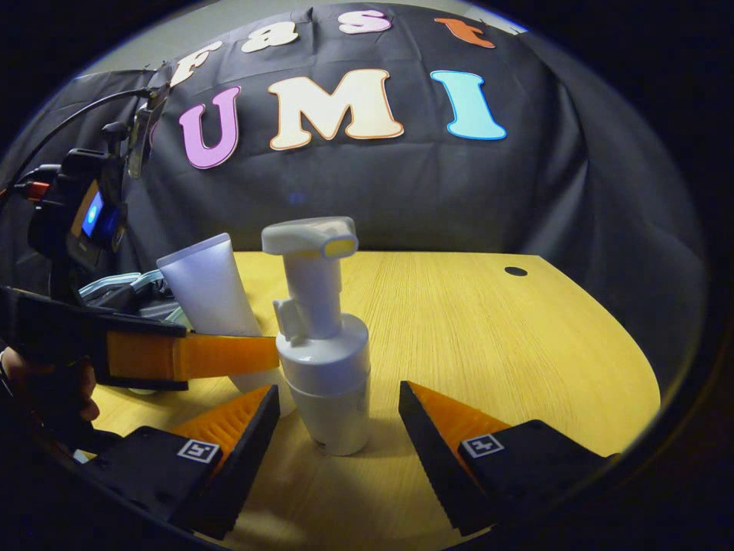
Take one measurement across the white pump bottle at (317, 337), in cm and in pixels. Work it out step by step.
Actual size ≈ 4.6 cm
Edges: (276, 342), (368, 332)
Apparent size = √((368 − 276)² + (342 − 332)²) = 93 px
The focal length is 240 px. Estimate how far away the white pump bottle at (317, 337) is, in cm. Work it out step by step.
Depth = focal length × actual size ÷ apparent size = 240 × 4.6 ÷ 93 = 11.9 cm
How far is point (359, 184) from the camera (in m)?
0.61
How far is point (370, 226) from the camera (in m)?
0.66
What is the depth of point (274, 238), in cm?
8.8
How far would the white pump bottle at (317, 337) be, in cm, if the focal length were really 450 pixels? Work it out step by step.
Depth = focal length × actual size ÷ apparent size = 450 × 4.6 ÷ 93 = 22.3 cm
